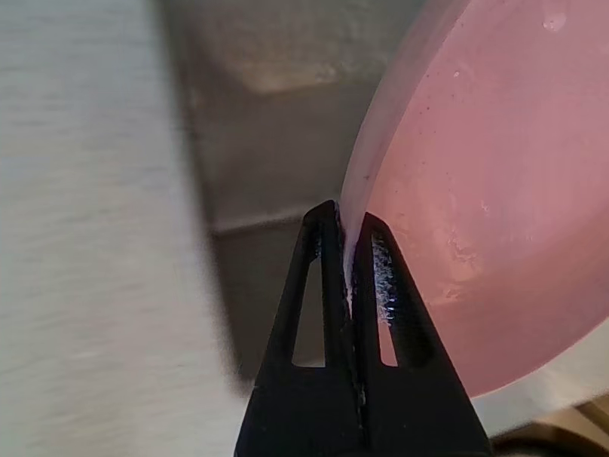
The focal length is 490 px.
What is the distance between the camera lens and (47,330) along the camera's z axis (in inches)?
8.80

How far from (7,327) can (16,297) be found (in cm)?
1.6

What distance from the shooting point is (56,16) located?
18.0 cm

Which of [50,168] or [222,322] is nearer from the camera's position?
[50,168]

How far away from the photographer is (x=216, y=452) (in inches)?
11.36

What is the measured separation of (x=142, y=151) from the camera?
208 mm

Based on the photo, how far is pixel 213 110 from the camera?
224mm

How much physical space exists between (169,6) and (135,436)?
0.219 metres

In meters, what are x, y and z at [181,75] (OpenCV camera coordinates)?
(-0.052, -0.064, 0.205)

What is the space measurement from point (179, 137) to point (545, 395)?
0.347 meters

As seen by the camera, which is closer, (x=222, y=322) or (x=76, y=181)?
(x=76, y=181)

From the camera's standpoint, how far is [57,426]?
0.244 meters

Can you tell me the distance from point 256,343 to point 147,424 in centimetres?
7.5

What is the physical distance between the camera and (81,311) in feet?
0.744

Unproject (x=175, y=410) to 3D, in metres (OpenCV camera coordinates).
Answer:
(-0.072, 0.102, 0.269)

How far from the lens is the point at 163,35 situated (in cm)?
19.5

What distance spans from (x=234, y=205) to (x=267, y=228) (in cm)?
2.2

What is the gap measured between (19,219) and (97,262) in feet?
0.121

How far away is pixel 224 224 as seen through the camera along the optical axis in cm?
23.9

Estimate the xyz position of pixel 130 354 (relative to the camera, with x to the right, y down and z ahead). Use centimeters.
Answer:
(-9.0, 6.5, 24.6)
